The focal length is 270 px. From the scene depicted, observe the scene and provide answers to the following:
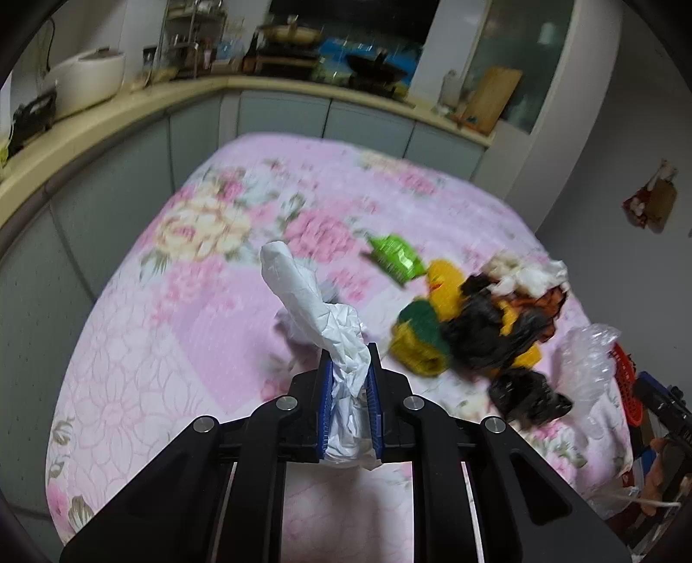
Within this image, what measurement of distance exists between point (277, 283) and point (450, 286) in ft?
0.612

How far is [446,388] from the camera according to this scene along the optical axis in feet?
0.617

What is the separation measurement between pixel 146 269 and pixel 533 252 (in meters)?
0.585

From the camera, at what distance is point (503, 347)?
16.5 cm

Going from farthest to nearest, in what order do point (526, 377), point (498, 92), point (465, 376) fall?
1. point (498, 92)
2. point (465, 376)
3. point (526, 377)

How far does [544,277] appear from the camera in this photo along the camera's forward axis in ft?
0.785

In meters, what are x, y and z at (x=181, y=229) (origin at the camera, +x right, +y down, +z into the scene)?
(-0.169, -0.060, 0.232)

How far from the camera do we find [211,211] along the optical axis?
0.860 ft

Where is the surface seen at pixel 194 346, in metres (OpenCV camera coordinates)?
(-0.106, 0.041, 0.163)

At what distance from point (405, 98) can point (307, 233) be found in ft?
5.003

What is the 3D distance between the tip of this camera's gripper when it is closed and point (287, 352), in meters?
0.066

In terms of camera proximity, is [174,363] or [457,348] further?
[457,348]

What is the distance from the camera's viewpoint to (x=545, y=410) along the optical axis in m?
0.154

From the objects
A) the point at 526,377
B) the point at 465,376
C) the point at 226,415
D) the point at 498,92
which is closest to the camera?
the point at 226,415

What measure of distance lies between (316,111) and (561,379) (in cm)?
111.1

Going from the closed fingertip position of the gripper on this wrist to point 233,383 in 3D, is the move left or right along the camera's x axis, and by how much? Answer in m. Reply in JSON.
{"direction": "left", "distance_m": 0.072}

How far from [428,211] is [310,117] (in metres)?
0.816

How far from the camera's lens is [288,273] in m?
0.110

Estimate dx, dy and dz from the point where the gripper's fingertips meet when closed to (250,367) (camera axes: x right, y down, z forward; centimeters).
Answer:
(-6.3, 1.9, 3.5)

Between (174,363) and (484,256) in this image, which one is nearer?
(174,363)

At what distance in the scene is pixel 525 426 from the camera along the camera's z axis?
0.170 m

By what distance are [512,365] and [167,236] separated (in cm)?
34.1

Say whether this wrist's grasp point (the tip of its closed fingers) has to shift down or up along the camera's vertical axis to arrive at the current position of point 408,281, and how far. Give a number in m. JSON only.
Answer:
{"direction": "up", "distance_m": 0.041}

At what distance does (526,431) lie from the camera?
0.167m

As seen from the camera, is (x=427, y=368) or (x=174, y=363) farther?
(x=427, y=368)

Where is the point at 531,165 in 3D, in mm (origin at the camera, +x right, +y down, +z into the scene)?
(761, -501, 808)

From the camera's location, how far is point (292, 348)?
7.26 inches
